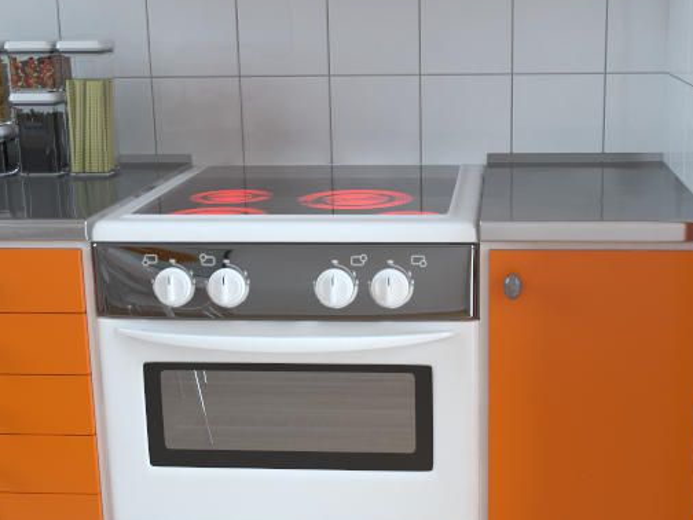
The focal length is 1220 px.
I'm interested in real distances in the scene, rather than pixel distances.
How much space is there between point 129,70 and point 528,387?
3.79 feet

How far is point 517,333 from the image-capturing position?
1.90 m

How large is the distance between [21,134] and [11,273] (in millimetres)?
515

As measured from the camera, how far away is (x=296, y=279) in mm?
1910

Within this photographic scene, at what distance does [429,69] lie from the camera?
2.49m

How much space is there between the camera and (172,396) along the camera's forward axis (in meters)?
2.00

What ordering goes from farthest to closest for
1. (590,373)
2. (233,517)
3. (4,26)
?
(4,26) > (233,517) > (590,373)

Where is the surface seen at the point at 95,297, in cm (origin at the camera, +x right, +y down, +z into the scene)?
(-40, 6, 198)

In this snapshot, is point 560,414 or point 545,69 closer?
point 560,414

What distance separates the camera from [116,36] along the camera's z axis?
2561 mm

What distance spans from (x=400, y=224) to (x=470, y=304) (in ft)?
0.54

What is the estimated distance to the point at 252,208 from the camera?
202cm

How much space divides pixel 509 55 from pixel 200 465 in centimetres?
104

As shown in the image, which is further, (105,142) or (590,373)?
(105,142)

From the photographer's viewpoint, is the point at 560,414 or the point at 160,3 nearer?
the point at 560,414

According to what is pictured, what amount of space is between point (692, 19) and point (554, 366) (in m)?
0.67

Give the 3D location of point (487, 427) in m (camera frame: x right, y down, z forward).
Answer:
(0.23, 0.27, 1.95)

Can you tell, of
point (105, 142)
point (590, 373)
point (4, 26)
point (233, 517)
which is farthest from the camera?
point (4, 26)

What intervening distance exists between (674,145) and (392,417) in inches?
31.6

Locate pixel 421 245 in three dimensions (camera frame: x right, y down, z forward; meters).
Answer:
(0.12, -0.02, 1.89)

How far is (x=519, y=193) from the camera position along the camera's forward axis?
2107mm

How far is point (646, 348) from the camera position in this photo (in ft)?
6.15

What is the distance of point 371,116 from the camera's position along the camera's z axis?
253 centimetres
